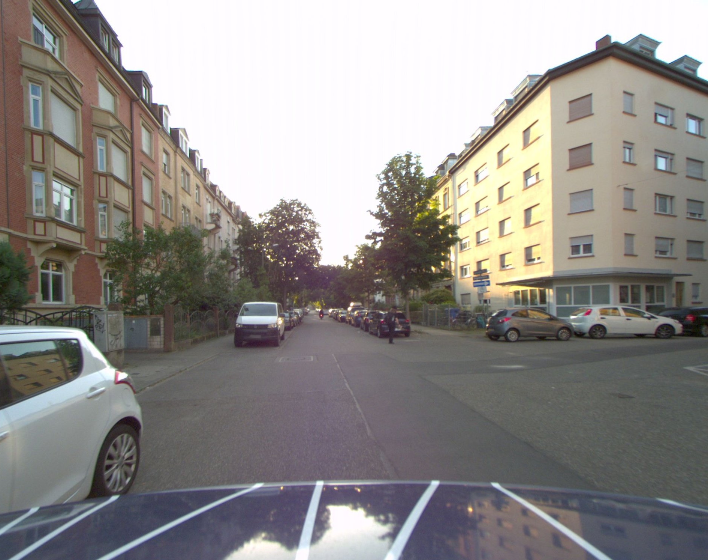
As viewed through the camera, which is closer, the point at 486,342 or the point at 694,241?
the point at 486,342

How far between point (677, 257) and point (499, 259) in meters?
10.5

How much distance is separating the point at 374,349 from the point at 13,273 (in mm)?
10873

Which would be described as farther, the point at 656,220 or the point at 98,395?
the point at 656,220

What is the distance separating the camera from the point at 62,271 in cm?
1457

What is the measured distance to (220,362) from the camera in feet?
34.7

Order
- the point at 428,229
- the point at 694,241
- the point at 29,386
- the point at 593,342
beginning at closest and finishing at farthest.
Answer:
the point at 29,386 → the point at 593,342 → the point at 428,229 → the point at 694,241

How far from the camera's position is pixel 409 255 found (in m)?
19.5

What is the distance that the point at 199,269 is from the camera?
13897 mm

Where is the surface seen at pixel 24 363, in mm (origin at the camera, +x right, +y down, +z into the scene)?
(-2214, 551, 2032)

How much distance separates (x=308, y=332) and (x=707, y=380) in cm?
1925

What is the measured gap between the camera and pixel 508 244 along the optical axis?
95.0 feet

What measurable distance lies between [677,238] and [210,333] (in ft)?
102

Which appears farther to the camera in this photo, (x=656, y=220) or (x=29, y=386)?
(x=656, y=220)

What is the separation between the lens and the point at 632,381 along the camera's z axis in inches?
317

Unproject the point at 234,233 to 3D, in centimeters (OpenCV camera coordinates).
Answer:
(-1802, -685, 5002)

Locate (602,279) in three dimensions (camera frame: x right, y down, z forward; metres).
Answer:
(14.64, 0.08, 22.14)

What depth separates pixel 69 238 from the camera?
1418cm

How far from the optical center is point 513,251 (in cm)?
2818

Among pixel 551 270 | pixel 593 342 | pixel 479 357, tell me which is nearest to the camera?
pixel 479 357

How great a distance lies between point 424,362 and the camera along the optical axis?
10.1 metres

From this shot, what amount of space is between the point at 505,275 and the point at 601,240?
7.59 meters

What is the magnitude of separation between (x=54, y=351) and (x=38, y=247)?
15066 millimetres
